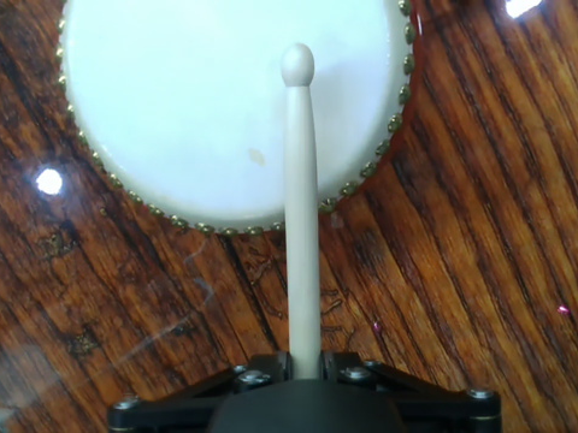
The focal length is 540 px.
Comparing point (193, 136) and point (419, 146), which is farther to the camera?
point (419, 146)

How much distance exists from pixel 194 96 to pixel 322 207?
0.257ft

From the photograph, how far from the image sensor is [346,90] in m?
0.243

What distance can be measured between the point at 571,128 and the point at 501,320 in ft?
0.460

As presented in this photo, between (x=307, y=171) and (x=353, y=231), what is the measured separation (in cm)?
20.6

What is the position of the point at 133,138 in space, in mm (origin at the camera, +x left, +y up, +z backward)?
(72, 36, -257)

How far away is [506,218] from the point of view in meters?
0.365

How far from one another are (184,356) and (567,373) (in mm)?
279

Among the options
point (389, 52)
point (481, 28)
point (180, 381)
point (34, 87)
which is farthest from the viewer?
point (180, 381)

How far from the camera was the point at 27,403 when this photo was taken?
0.427 metres

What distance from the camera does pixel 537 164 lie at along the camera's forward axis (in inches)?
13.98

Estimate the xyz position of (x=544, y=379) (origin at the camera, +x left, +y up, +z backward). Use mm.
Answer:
(-185, -118, -389)

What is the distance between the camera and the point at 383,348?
395 millimetres

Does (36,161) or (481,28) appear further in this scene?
(36,161)

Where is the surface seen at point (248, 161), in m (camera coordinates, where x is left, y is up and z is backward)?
(0.019, 0.026, -0.254)

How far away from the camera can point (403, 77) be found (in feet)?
0.807

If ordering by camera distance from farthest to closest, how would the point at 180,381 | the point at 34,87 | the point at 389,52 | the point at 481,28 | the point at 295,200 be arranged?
1. the point at 180,381
2. the point at 34,87
3. the point at 481,28
4. the point at 389,52
5. the point at 295,200

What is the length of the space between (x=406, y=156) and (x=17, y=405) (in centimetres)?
34.6

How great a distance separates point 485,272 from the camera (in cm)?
37.5

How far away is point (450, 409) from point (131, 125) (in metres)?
0.195

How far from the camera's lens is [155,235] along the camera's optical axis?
388 millimetres

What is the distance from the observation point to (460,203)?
0.366 metres

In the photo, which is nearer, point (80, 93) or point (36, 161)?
point (80, 93)
